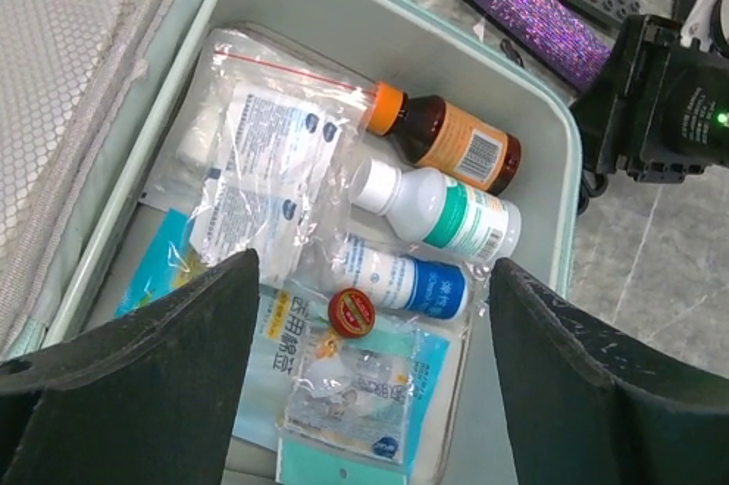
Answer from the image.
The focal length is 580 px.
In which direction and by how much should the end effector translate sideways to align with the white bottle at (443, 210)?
It's 1.2 inches right.
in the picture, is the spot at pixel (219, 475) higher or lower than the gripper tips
In the picture, the spot at pixel (219, 475) appears lower than the gripper tips.
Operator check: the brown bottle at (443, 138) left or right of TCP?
Right!
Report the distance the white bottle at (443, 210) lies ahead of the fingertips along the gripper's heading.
About 4.8 inches along the axis.
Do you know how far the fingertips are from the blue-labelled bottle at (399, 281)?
Close to 6.6 inches.
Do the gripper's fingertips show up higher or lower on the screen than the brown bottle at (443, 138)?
The gripper's fingertips are lower in the picture.
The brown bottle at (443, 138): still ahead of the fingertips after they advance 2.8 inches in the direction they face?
yes
